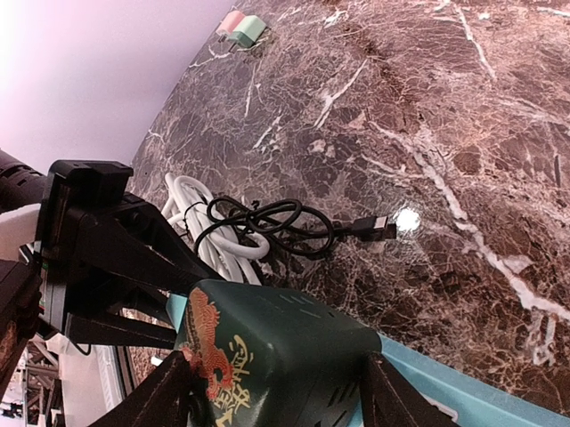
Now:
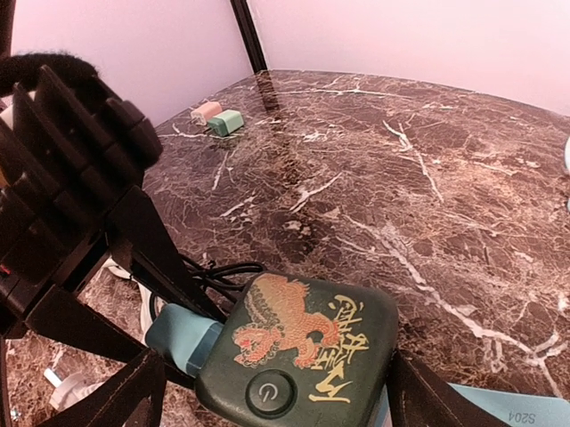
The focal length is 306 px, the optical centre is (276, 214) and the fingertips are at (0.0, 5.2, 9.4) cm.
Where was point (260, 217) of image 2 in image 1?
[287, 141]
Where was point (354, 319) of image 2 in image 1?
[244, 371]
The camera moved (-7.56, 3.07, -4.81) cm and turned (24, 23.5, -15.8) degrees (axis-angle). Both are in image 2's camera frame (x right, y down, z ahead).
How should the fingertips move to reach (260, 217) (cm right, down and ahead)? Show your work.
Same point in image 1: (287, 141)
Lens distortion: small
Corrected for the turn = (287, 141) rotated by (-24, -23.5, 15.8) degrees = (159, 258)
Disparity in x = 159 - 260 = -101 px
Pixels from centre = 159 - 276 = -117 px
Depth = (focal length * move right - pixels from centre * move ahead) / disparity = (306 * (-7.56) - (-117) * (-4.81)) / (-101) = (-2313.36 - 562.77) / (-101) = -2876.13 / (-101) = 28.5 cm
Right of the camera = (x - centre x) * depth / focal length = (260 - 276) * 28.5 / 306 = -1.5 cm
Down from the camera = (y - centre y) * depth / focal length = (217 - 214) * 28.5 / 306 = 0.3 cm
Offset = (right, down, depth) - fingertips = (-1.5, 0.3, 28.5) - (0.0, 5.2, 9.4) = (-1.5, -4.9, 19.1) cm
Between the fingers? no
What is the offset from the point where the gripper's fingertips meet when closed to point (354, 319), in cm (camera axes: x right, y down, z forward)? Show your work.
Same point in image 1: (244, 371)
Lens distortion: significant, but it mostly cancels in the depth
Corrected for the turn = (244, 371) rotated by (-24, -23.5, 15.8) degrees = (-55, 616)
Disparity in x = -55 - 354 = -409 px
Pixels from centre = -55 - 276 = -331 px
Depth = (focal length * move right - pixels from centre * move ahead) / disparity = (306 * (-7.56) - (-331) * (-4.81)) / (-409) = (-2313.36 - 1592.11) / (-409) = -3905.47 / (-409) = 9.5 cm
Right of the camera: about 2.6 cm
Down from the camera: about 3.5 cm
Offset = (right, down, depth) - fingertips = (2.6, 3.5, 9.5) - (0.0, 5.2, 9.4) = (2.6, -1.7, 0.1) cm
Between the fingers? maybe
